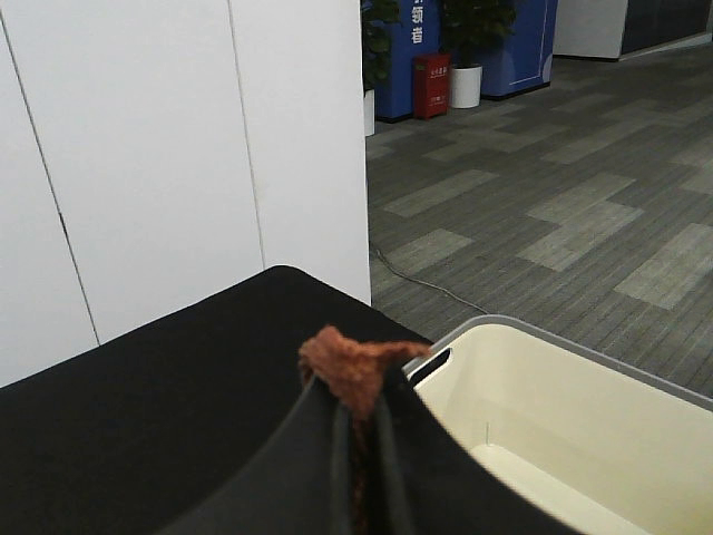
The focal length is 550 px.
[request] What's the camera depth reading for the towel near (x=351, y=361)? Roughly is fine. Reply in plain English.
[reply] Somewhere near 0.11 m.
[request] Which is nearest the camera out of the surface at (x=104, y=268) and the surface at (x=136, y=440)? Reply in plain English.
[reply] Closer: the surface at (x=136, y=440)
[request] If I'm looking through this camera, how far away is the surface at (x=692, y=196)? Roughly is fine. Reply in plain English.
[reply] The camera is 3.22 m from the surface at (x=692, y=196).
[request] For the surface at (x=562, y=57) and the surface at (x=121, y=71), how much farther from the camera is the first? Roughly is fine. Reply in plain English.
[reply] Looks like 6.03 m.
[request] Estimate the camera's range to the surface at (x=150, y=193). Roughly is fine. Reply in plain English.
[reply] Estimated at 1.08 m.
[request] Camera distance of the surface at (x=265, y=65)? Roughly is fine. Reply in plain English.
[reply] I'd estimate 1.19 m.
[request] Measure the straight-line distance from the surface at (x=692, y=196) to the towel near (x=351, y=361). Roughly is fine. Reply in plain English.
[reply] 3.69 m
